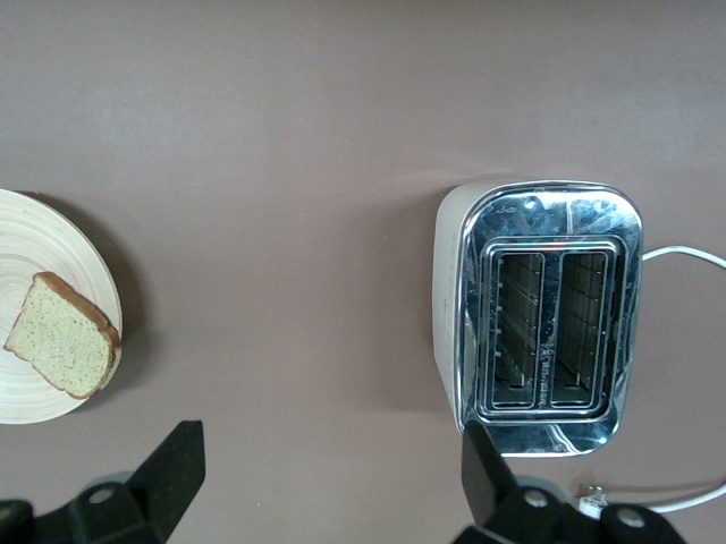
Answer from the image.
Q: between the surface at (686, 295) and the toaster at (550, 312) which is further from camera
Answer in a sentence.
A: That would be the surface at (686, 295).
Q: Find the depth of the surface at (92, 333). Give it in centimetres. Tell me briefly.
A: Roughly 51.9 centimeters from the viewpoint.
Q: Compute the depth of the plate at (47, 243) in camera coordinates. Give it in centimetres. Answer in a sentence.
A: That's 53.0 centimeters.
Q: Can you tell how far the bread at (62, 348) is from the camera in centimetres? Answer in a sentence.
A: The depth is 53.3 centimeters.
Q: Give the 3D distance separating the surface at (477, 405) and the toaster at (550, 312). Give it in centimetres. Answer in a sentence.
A: That's roughly 10.4 centimeters.
Q: Where along the depth axis is the surface at (456, 392), counting from the camera in centimetres? Tell me briefly.
A: Roughly 39.4 centimeters.
Q: How far does the camera sit from the surface at (50, 286) in centimetres? Answer in a sentence.
A: The surface at (50, 286) sits about 52.9 centimeters away.
